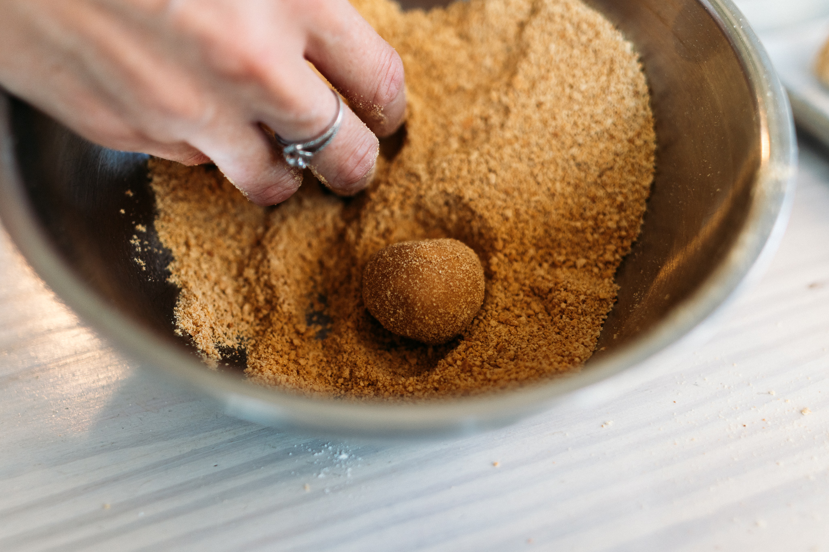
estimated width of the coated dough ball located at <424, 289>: 0.034m
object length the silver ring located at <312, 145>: 0.021m
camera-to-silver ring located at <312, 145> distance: 0.158m
